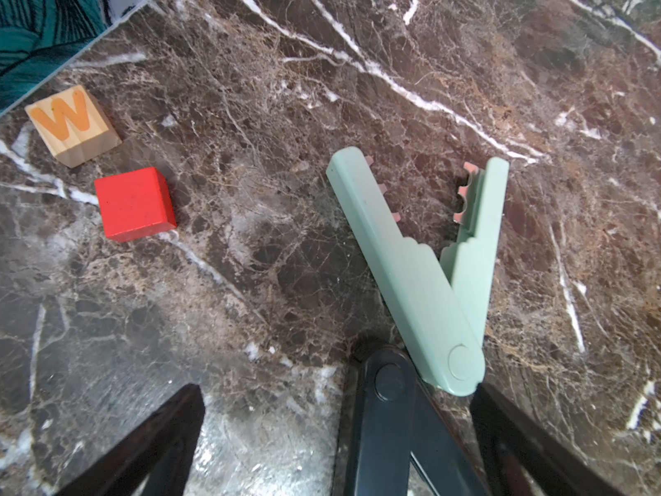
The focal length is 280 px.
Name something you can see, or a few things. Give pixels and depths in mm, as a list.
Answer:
- red block [134, 203]: 146 mm
- marble table [246, 129]: 178 mm
- black pliers [388, 421]: 136 mm
- wooden lettered block [70, 125]: 147 mm
- open mint pliers [414, 275]: 153 mm

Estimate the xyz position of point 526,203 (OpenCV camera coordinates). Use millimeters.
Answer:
(146, -31, 204)

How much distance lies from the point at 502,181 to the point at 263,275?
0.536ft

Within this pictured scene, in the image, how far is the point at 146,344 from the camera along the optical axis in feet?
0.491

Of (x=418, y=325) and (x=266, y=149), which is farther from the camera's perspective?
(x=266, y=149)

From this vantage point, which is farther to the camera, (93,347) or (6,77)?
(6,77)

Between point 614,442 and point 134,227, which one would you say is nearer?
point 134,227

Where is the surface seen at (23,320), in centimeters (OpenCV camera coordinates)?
(-15.4, 3.4, 14.3)

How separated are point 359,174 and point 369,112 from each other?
0.208 feet

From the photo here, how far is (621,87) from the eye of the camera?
0.785 feet

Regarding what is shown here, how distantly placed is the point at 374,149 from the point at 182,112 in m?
0.125

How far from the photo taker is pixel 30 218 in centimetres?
15.0

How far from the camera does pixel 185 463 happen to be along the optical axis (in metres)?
0.088

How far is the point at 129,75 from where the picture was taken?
0.562 feet

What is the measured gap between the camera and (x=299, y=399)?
15.7cm

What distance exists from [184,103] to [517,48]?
10.41 inches

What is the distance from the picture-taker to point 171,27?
18.1 cm

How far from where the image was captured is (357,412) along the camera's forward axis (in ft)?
0.453
